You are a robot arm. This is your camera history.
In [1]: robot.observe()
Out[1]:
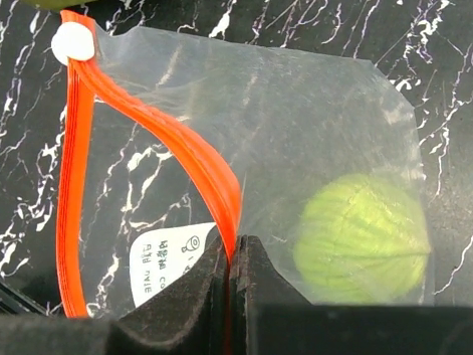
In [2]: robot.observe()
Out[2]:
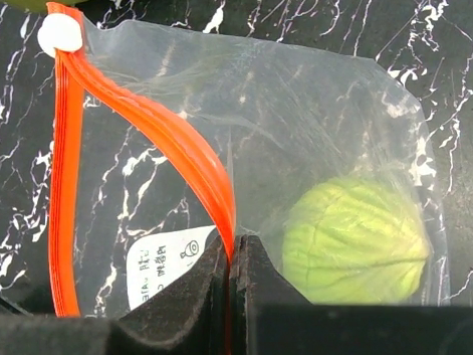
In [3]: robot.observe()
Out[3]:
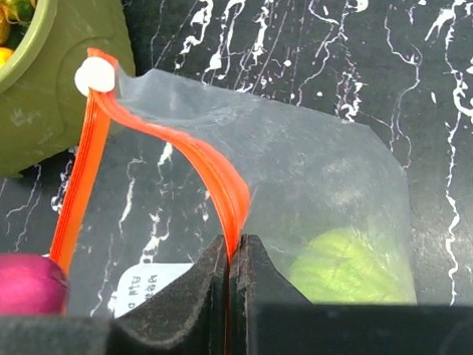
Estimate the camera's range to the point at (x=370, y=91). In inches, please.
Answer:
15.8
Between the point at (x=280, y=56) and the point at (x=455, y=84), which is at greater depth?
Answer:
point at (x=280, y=56)
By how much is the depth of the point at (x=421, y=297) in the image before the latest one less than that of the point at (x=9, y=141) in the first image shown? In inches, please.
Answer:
7.7
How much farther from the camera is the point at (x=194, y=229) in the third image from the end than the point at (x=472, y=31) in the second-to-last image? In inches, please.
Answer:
3.5
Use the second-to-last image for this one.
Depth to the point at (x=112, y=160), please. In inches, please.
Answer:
17.5
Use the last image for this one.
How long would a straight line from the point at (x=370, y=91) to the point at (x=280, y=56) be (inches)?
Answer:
3.9
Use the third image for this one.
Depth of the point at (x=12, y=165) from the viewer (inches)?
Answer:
18.7
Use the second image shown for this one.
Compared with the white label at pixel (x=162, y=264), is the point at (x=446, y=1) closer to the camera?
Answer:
Yes
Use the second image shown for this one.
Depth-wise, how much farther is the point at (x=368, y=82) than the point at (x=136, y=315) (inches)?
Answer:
10.8
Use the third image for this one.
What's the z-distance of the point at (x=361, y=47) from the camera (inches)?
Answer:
16.3
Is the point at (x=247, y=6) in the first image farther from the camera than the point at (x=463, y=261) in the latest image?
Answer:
Yes
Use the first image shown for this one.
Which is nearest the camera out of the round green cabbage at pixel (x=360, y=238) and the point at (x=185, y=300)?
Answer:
point at (x=185, y=300)
